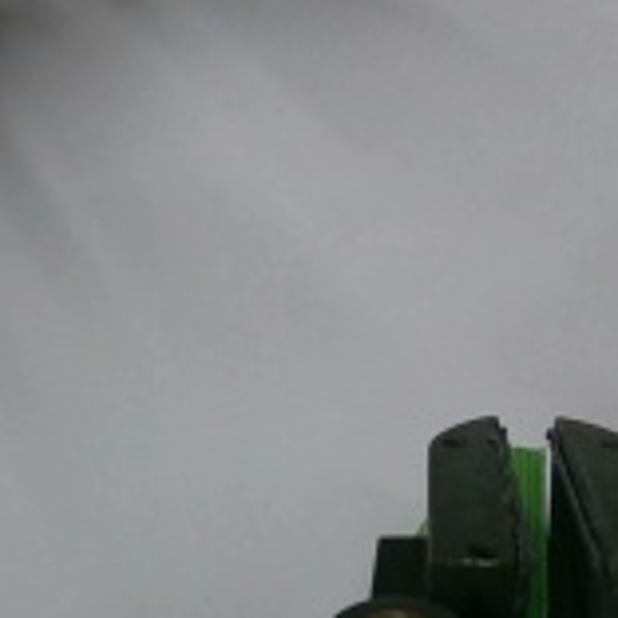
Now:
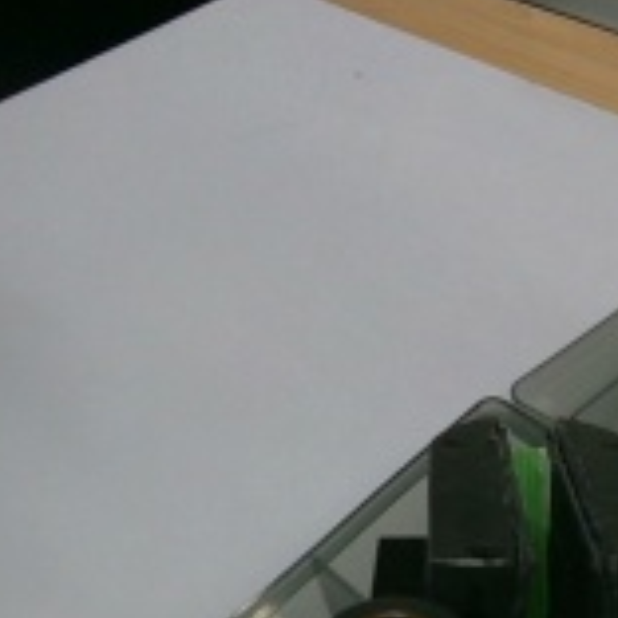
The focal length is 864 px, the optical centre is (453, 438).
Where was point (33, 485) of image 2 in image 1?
out of view
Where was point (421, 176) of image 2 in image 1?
out of view
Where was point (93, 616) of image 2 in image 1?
out of view
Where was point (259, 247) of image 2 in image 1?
out of view
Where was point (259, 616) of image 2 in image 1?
out of view
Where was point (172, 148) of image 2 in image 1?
out of view
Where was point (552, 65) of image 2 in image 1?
out of view
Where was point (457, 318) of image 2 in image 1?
out of view
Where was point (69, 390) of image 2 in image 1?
out of view
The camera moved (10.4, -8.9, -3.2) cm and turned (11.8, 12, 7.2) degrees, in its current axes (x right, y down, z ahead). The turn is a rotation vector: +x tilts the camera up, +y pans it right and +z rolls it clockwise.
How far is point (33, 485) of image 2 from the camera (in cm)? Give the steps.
Same point in image 1: out of view, so can't triangulate
Depth ~ 27.2 cm
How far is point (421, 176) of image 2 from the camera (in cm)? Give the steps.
Same point in image 1: out of view, so can't triangulate
Depth ~ 36.6 cm
